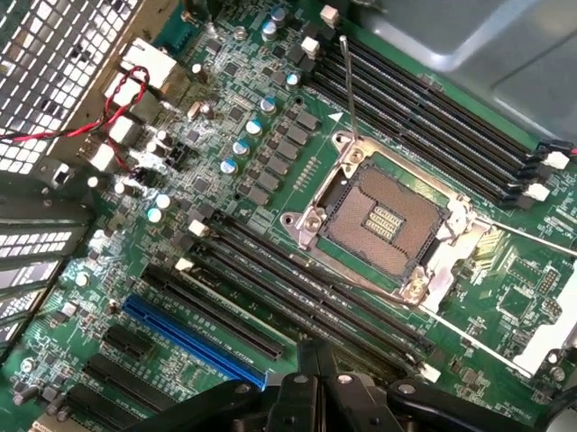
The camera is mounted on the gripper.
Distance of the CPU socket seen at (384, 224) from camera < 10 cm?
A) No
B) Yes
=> A)
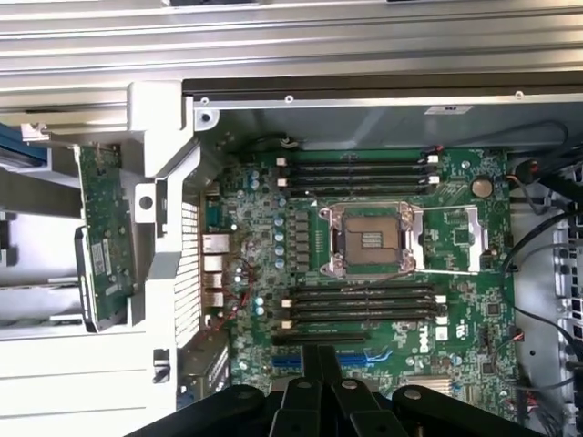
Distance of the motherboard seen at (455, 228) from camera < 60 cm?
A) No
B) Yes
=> B)
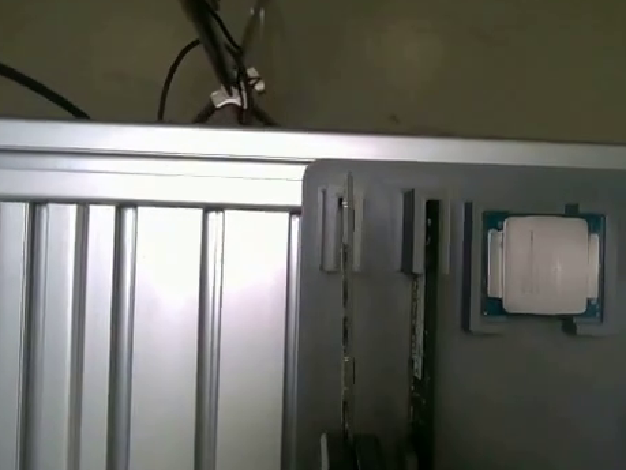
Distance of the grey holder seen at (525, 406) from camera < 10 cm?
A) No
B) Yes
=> A)
